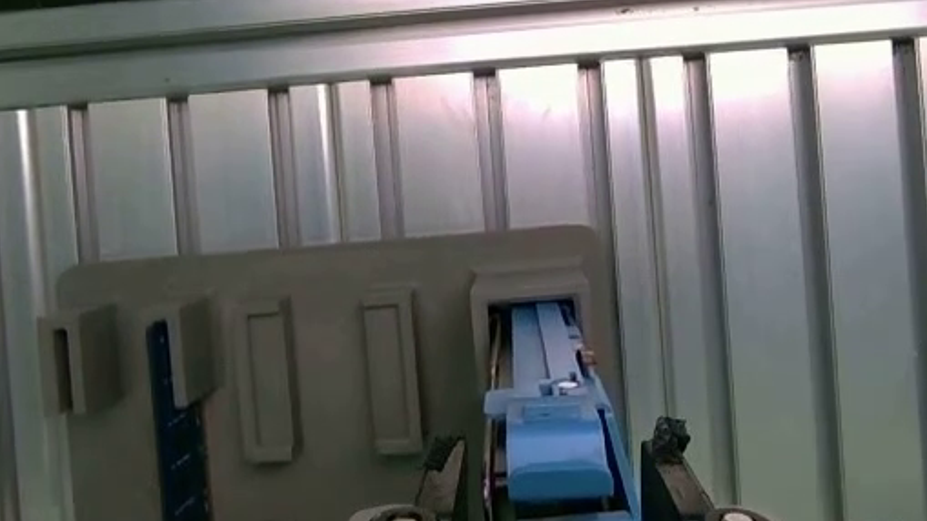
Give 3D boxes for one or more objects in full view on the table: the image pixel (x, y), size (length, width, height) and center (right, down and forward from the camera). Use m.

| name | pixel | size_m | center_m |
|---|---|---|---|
| gray plastic holder | [79, 348] | [0.036, 0.019, 0.029] | [-0.135, 0.032, 0.276] |
| gray plastic holder | [188, 321] | [0.035, 0.012, 0.029] | [-0.096, 0.030, 0.273] |

